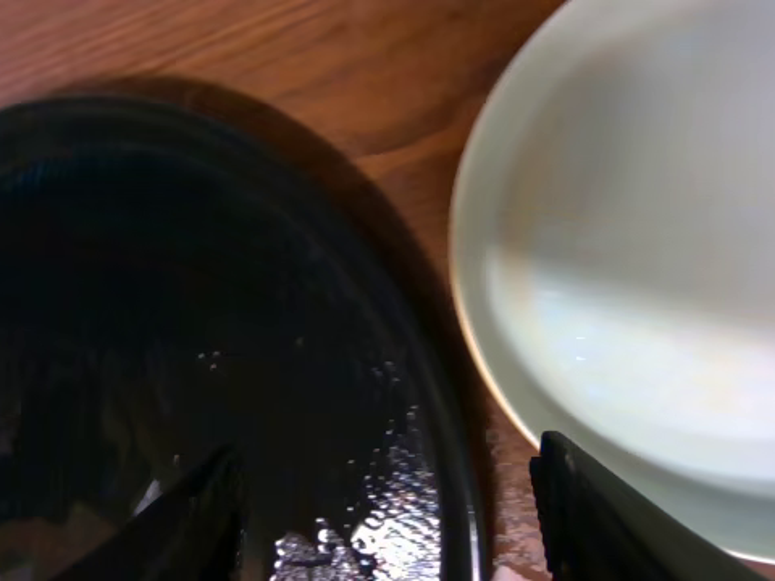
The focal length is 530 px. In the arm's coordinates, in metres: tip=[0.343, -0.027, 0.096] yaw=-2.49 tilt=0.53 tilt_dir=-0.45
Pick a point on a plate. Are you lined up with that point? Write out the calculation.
Plate: at (675, 271)
Spot straight below the gripper: (446, 397)
Offset right in the image ≈ 0.076 m
Offset up in the image ≈ 0.044 m
Image right, in the arm's axes = (cos(yaw), sin(yaw)) = (cos(-2.49), sin(-2.49)) = (-0.795, -0.606)
Image up, in the arm's axes = (-sin(yaw), cos(yaw)) = (0.606, -0.795)
Move = offset right × image right + offset up × image up = 0.076 × (-0.795, -0.606) + 0.044 × (0.606, -0.795) = (-0.034, -0.081) m
Goal = tip + move = (0.343, -0.027) + (-0.034, -0.081) = (0.309, -0.108) m
Distance to move = √((-0.034)² + (-0.081)²) = 0.088 m
Lined up (within 0.02 m)? 0.088 ≥ 0.02, so no
